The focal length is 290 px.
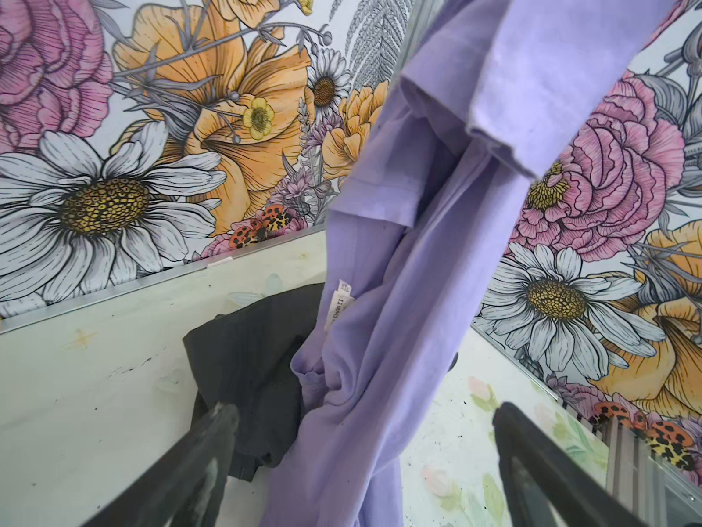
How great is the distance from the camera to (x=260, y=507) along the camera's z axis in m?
0.346

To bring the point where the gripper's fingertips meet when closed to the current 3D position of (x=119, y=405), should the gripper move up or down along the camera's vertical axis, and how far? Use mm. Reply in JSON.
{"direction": "down", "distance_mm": 113}

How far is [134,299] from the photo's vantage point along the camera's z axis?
49.0 cm

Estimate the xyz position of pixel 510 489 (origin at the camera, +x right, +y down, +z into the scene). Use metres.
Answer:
(0.047, 0.062, 0.087)

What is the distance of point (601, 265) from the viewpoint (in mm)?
524

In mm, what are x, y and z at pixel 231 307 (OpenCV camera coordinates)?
(-205, 70, 525)

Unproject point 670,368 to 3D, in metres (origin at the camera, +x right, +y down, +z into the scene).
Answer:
(0.563, 0.173, 0.499)

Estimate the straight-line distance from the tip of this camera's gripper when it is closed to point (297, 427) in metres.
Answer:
0.235

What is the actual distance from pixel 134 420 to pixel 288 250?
380 mm

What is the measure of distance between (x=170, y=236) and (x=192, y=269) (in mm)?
73

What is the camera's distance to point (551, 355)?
2.069 ft

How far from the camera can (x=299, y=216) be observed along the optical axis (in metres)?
0.738

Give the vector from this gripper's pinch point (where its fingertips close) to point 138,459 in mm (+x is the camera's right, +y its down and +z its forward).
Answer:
(-240, 156, 255)

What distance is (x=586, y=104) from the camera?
0.308 feet

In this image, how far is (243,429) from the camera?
289mm

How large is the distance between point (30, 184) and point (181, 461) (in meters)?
0.473

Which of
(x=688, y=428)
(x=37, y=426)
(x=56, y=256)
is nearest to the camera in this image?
(x=37, y=426)

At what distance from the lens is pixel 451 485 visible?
0.415 meters

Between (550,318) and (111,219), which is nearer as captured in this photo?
(111,219)

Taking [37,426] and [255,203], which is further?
[255,203]

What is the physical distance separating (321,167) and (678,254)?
0.672 m

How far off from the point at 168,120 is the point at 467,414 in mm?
627

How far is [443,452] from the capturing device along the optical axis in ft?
1.455

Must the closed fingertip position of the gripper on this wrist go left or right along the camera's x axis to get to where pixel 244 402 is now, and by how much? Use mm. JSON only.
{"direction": "left", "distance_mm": 108}

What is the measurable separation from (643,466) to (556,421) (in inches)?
6.69

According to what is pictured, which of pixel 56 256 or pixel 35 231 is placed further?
pixel 56 256

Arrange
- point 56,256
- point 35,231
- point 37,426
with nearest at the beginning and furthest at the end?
point 37,426 < point 35,231 < point 56,256
